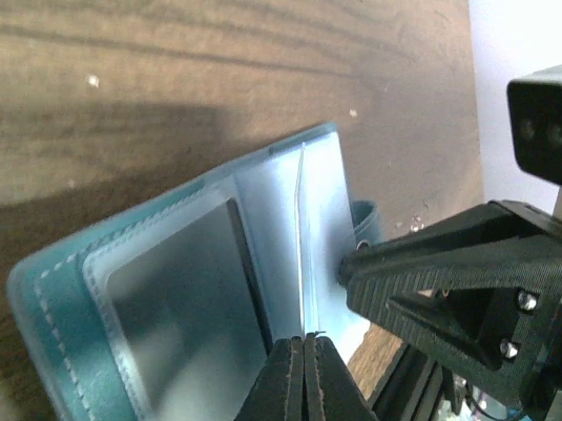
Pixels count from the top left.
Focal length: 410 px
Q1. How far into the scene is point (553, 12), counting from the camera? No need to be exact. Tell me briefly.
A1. Roughly 57 cm from the viewpoint.

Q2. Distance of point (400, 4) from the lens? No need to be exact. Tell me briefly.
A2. Roughly 31 cm.

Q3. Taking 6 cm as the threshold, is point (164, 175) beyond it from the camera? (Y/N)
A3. Y

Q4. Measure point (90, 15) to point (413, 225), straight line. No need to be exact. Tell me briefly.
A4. Looks like 26 cm.

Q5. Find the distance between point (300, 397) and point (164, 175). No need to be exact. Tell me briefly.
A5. It's about 7 cm.

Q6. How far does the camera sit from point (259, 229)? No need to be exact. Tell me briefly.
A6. That's 13 cm.

